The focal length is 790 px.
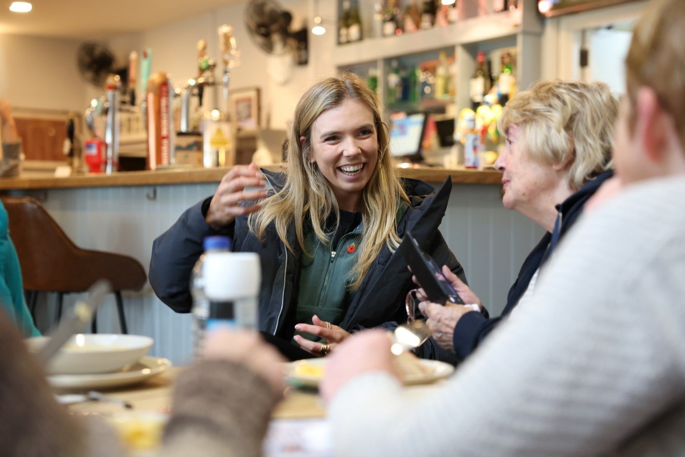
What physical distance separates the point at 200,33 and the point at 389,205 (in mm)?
6261

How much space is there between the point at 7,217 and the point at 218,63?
6.18m

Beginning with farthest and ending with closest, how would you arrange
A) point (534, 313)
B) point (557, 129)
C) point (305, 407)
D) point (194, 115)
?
point (194, 115) > point (557, 129) > point (305, 407) > point (534, 313)

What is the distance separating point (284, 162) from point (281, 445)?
1.59 m

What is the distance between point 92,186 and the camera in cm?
374

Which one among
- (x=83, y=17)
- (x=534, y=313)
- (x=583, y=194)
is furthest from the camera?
(x=83, y=17)

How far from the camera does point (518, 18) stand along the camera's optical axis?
4695 mm

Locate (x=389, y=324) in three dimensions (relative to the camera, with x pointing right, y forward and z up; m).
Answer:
(0.12, 1.94, -0.23)

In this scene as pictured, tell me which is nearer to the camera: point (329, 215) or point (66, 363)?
point (66, 363)

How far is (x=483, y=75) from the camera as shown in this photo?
517 centimetres

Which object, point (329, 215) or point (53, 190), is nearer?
point (329, 215)

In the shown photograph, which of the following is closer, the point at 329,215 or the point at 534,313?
the point at 534,313

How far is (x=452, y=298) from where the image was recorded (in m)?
1.51

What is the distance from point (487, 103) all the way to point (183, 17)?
4162mm

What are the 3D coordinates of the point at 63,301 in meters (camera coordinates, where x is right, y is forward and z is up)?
(-1.40, 3.99, -0.37)

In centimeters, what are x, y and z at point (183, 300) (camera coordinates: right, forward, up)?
(-42, 208, -19)

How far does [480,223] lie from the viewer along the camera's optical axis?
114 inches

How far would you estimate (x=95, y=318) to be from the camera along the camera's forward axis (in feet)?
12.2

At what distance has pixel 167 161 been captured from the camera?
3.95 metres

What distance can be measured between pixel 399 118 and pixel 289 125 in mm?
3316

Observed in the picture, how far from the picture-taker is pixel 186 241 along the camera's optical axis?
6.50ft

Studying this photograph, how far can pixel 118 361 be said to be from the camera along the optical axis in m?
1.06

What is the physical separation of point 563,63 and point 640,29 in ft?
13.9
